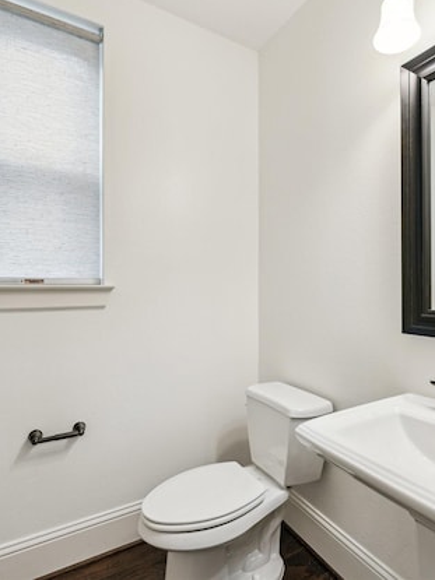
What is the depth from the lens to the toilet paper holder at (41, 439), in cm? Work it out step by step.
Opposite edges: (27, 439), (86, 428)
Real size across the line of sight ≈ 24.3 cm
Apparent size = sqrt((86 - 27)^2 + (439 - 428)^2) = 60 px
Focal length ≈ 360 px
Depth = focal length * real size / apparent size = 360 * 24.3 / 60 = 145.8 cm
